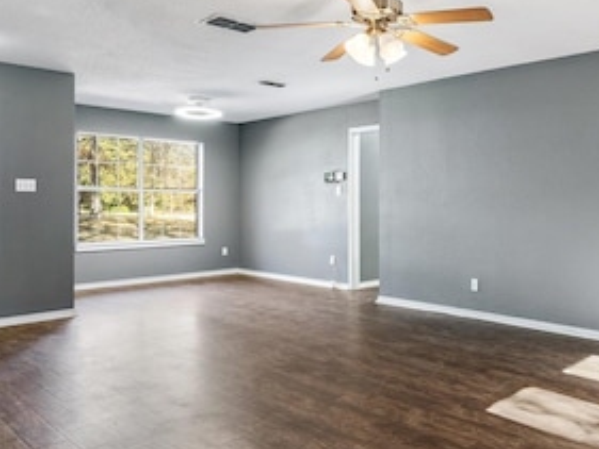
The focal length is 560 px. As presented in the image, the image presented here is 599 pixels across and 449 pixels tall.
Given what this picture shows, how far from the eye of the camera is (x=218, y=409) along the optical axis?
133 inches

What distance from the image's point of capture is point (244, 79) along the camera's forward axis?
6.16 meters

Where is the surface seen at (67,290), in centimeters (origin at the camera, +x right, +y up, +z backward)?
(-238, -68, -620)

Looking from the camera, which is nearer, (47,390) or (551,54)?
(47,390)

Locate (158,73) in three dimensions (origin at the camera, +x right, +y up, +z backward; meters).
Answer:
(-1.42, 1.58, -5.93)

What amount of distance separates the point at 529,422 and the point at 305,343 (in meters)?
2.21

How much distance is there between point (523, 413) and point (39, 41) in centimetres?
467

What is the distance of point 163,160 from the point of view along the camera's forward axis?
8927 millimetres

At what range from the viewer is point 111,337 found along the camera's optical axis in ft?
17.2

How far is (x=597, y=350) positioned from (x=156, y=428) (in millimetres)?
3394

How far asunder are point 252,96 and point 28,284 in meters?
3.30

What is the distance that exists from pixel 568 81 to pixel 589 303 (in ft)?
6.61

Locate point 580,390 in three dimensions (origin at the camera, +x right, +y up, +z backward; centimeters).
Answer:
(181, -106, -343)

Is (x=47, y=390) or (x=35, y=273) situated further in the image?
(x=35, y=273)

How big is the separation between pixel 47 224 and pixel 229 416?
3.68 meters

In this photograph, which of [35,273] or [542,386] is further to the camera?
[35,273]

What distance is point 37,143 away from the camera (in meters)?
5.93

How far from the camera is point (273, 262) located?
904 cm

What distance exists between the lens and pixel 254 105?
786cm

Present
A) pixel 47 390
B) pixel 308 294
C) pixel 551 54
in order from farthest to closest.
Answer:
1. pixel 308 294
2. pixel 551 54
3. pixel 47 390

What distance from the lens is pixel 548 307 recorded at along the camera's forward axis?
506 cm

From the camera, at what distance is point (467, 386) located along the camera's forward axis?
362 cm

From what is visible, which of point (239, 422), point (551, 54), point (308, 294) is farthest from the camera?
point (308, 294)
